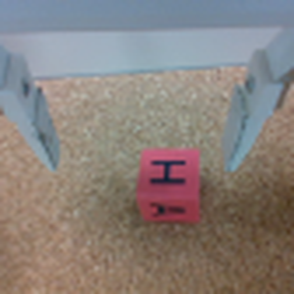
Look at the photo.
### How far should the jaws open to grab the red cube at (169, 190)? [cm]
roughly 3.4cm

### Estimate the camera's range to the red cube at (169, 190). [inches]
Roughly 8.1in.

